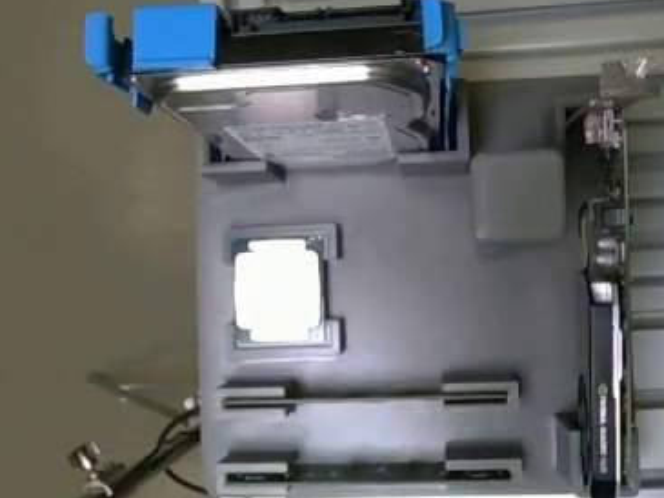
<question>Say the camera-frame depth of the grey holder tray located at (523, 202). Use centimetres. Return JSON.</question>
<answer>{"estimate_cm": 21.9}</answer>
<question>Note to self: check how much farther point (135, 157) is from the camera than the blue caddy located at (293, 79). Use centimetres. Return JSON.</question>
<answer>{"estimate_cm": 106.3}</answer>
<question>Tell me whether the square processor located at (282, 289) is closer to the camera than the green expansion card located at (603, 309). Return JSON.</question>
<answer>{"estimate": false}</answer>
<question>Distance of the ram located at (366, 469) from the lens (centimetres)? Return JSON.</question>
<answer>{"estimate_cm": 35.1}</answer>
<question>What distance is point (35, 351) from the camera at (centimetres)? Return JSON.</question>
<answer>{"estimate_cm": 129.6}</answer>
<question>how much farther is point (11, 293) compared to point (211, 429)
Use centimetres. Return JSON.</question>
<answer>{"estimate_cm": 94.1}</answer>
